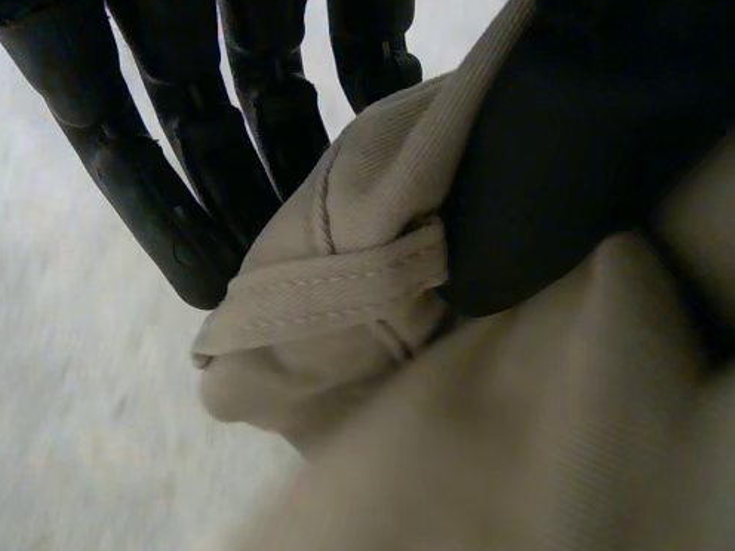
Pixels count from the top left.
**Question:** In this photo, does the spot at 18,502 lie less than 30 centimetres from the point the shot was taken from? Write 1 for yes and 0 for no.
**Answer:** 0

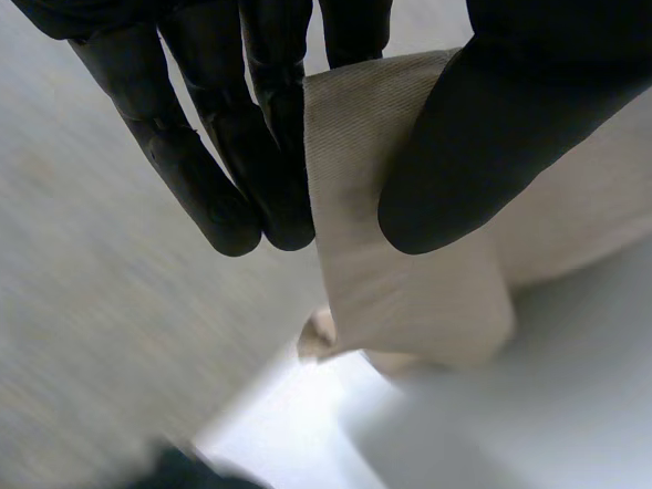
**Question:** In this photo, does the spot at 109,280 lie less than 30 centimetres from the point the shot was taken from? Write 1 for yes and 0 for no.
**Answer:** 0

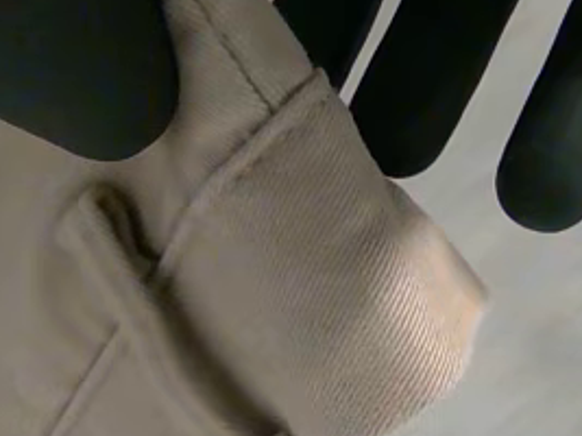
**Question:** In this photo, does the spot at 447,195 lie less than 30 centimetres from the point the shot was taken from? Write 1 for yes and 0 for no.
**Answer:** 0

